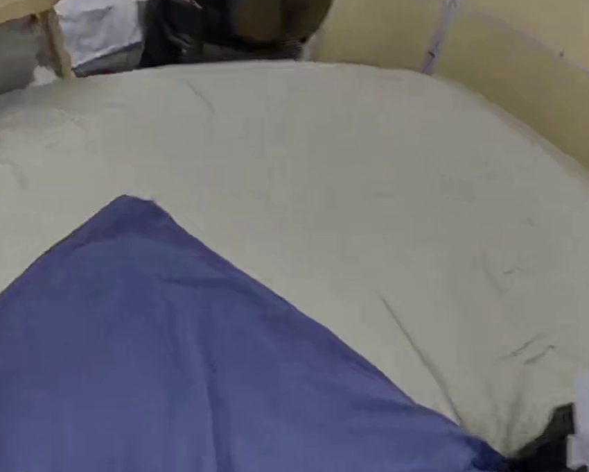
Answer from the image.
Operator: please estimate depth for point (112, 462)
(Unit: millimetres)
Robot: Its depth is about 198 mm.
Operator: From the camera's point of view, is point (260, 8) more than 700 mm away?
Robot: yep
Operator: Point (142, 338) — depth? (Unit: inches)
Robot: 10.7 in or so.
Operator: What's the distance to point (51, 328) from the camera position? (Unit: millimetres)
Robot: 255 mm, roughly.
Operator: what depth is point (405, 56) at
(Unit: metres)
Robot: That's 1.735 m.
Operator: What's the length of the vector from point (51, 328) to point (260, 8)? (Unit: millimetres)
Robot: I get 1227 mm.
